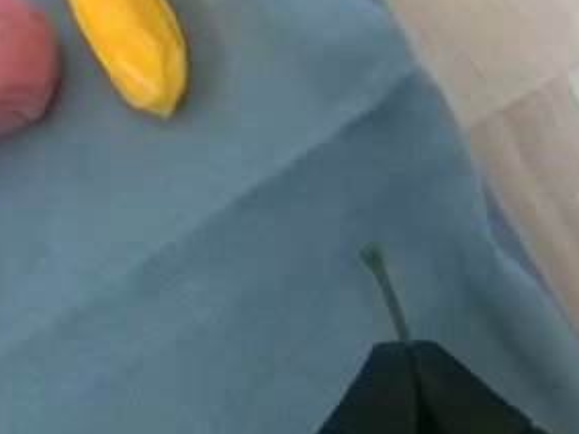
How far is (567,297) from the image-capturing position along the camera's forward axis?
0.112 metres

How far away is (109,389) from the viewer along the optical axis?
0.124 m

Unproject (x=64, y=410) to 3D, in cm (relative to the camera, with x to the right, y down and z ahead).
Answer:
(-4.2, 3.6, 12.6)

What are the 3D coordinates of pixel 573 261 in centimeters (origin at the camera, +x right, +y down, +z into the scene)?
(5.0, 0.8, 11.2)

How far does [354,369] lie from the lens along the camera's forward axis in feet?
0.370

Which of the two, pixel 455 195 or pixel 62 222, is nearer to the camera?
pixel 455 195

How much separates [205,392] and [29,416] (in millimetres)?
36

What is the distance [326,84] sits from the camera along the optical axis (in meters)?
0.117

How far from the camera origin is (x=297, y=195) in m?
0.117

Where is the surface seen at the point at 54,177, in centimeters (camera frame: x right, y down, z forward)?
(-4.5, -0.7, 13.2)

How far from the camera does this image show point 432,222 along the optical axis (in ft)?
0.363

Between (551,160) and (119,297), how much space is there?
3.24 inches

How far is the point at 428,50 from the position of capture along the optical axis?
0.410 feet

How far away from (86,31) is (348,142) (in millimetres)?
52

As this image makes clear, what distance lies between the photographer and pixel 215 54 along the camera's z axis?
4.97 inches

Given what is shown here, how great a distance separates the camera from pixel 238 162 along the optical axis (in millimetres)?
121

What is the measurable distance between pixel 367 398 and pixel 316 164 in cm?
4.8

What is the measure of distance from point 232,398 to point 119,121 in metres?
0.056

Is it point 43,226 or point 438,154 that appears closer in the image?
point 438,154

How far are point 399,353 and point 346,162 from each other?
0.114 ft
